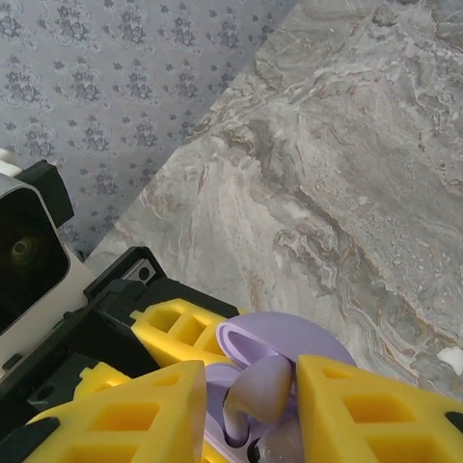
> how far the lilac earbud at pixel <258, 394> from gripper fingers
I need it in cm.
The gap from the gripper tips to the lilac earbud at pixel <258, 394> is around 0.8 centimetres.
